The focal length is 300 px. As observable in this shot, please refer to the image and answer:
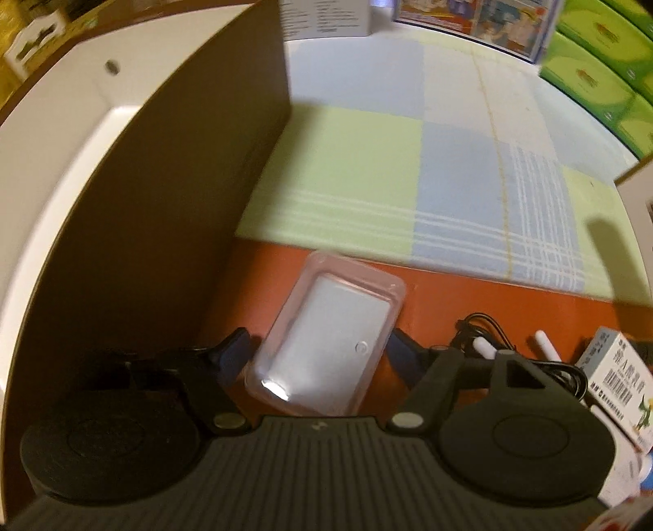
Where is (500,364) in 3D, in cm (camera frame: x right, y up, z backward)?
(5.7, -3.3, -7.9)

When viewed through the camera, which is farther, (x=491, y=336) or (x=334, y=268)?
(x=334, y=268)

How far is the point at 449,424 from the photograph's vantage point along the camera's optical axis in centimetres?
5.6

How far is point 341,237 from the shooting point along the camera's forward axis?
19.4 cm

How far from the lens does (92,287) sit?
82 mm

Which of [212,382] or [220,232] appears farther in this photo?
[220,232]

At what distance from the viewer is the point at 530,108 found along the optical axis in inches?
9.80

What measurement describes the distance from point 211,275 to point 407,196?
0.462 feet

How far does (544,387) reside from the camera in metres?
0.062

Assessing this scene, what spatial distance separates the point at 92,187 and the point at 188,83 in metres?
0.061

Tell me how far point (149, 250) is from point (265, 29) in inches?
5.79

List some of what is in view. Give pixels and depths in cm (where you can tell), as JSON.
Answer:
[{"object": "clear plastic case", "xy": [327, 339]}, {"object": "brown box", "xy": [163, 204], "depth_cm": 11.5}]

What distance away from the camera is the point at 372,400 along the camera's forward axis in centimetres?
15.2

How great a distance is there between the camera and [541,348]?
14.1 cm

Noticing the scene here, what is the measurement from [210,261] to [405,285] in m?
0.117

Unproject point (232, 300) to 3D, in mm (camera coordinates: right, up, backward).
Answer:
(-53, -25, -181)

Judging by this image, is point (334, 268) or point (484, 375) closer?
point (484, 375)

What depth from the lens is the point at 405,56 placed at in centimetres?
28.7
